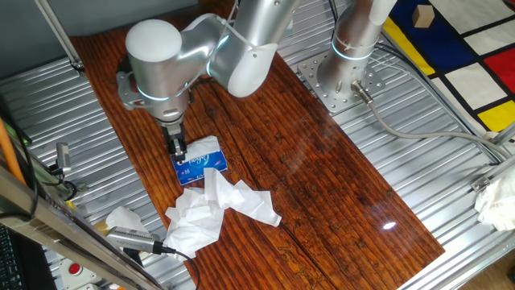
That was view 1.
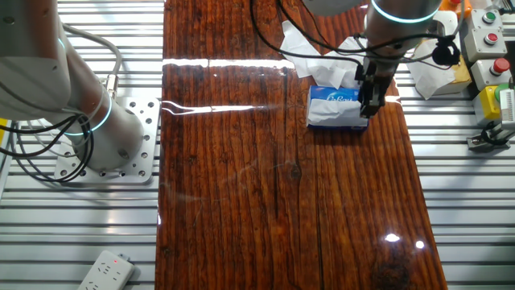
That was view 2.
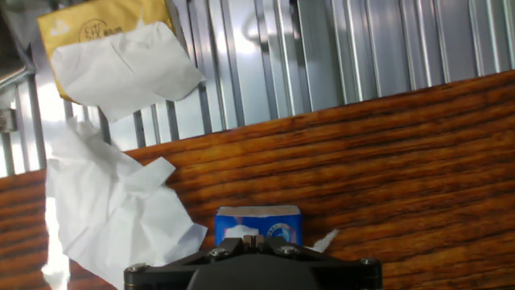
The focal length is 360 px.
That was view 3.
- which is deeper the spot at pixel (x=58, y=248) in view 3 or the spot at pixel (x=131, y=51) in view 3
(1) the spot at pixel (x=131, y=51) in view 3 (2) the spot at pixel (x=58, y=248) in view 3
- 2
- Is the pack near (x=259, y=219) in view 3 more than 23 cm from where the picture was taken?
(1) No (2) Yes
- 2
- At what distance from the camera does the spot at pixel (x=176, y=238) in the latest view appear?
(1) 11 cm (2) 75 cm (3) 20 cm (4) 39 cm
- 4
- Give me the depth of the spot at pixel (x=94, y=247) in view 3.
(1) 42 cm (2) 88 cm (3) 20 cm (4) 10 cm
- 1
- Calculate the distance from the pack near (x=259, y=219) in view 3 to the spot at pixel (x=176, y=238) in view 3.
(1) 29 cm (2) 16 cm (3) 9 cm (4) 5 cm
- 3
